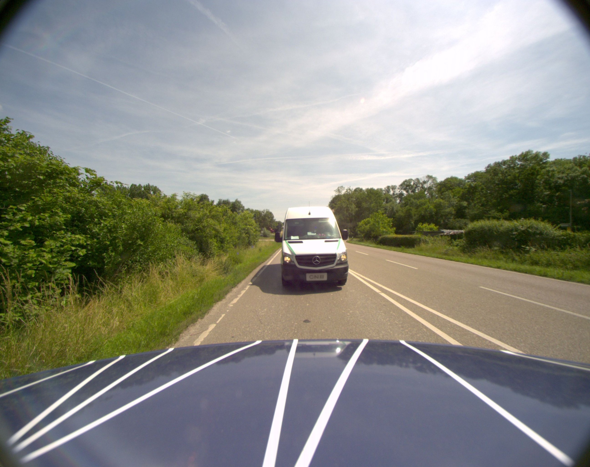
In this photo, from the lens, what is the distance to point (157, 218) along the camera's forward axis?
541cm

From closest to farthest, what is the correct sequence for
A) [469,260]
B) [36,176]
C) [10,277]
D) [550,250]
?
[10,277], [36,176], [550,250], [469,260]

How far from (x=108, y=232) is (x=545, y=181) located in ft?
207

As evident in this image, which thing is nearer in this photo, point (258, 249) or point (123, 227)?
point (123, 227)

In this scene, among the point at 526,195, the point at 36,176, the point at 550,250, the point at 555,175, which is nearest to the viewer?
the point at 36,176

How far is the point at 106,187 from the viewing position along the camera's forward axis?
5283 millimetres

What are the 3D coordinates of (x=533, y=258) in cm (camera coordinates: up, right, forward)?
(-103, 1105, 963)

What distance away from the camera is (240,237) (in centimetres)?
1963

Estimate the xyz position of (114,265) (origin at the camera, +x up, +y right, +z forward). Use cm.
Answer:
(-73, -445, 507)

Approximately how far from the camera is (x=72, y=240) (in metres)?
4.75

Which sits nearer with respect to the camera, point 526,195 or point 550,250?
point 550,250

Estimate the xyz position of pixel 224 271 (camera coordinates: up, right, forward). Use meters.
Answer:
(-1.76, -3.57, 10.30)

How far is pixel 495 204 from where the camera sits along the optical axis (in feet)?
153

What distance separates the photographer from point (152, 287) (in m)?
5.56

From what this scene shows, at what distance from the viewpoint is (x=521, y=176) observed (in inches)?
1704

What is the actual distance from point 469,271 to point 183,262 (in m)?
12.4

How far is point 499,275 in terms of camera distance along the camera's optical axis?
819cm

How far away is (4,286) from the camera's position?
316cm

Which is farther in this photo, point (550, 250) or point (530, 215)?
point (530, 215)

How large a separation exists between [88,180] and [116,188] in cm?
64

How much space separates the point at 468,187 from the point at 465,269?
63977mm

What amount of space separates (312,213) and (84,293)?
6.89m

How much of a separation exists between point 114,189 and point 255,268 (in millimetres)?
5833
